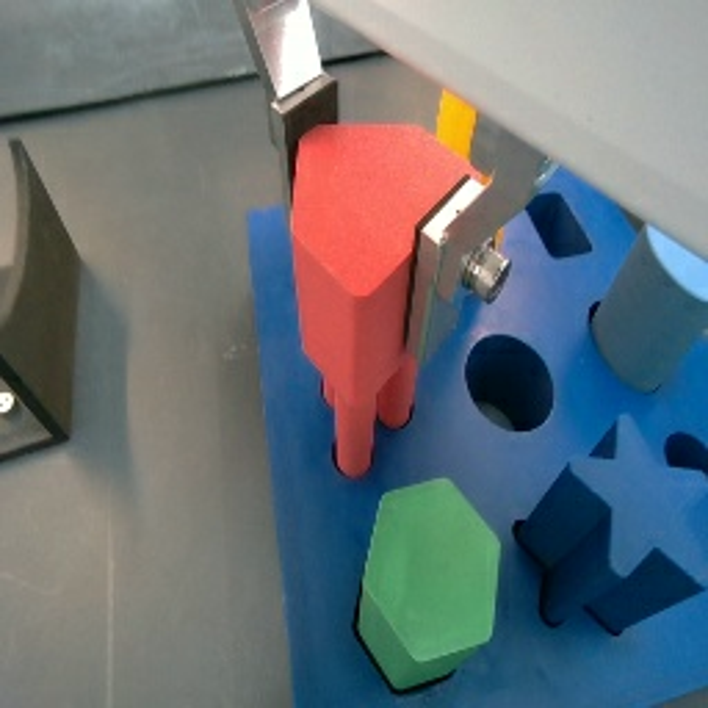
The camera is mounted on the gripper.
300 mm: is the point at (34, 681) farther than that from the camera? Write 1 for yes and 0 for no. 0
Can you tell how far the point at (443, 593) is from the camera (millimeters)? 119 mm
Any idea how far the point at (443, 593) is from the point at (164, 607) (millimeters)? 154 mm
